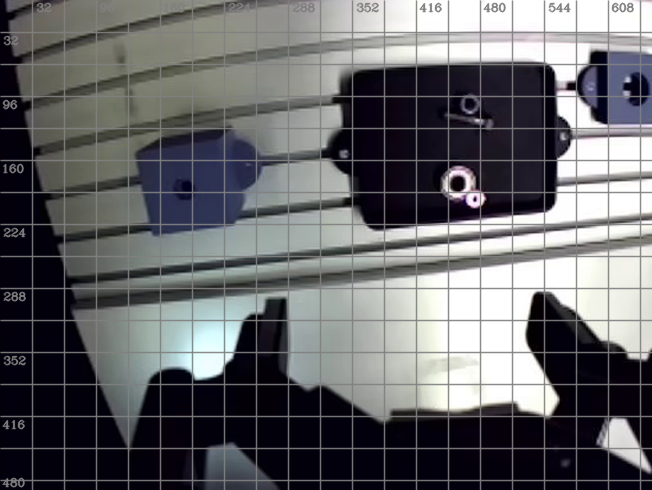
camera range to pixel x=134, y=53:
42.3 cm.
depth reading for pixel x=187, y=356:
53.0 cm.
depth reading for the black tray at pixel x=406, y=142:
45.3 cm.
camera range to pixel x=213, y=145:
39.0 cm.
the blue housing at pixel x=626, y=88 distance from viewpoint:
43.8 cm.
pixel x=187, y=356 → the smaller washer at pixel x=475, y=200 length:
34.9 cm.
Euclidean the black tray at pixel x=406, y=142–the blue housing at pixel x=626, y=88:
25.3 cm.
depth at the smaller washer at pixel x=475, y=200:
47.7 cm.
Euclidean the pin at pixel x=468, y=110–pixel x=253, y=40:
20.7 cm.
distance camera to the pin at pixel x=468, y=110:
43.7 cm.
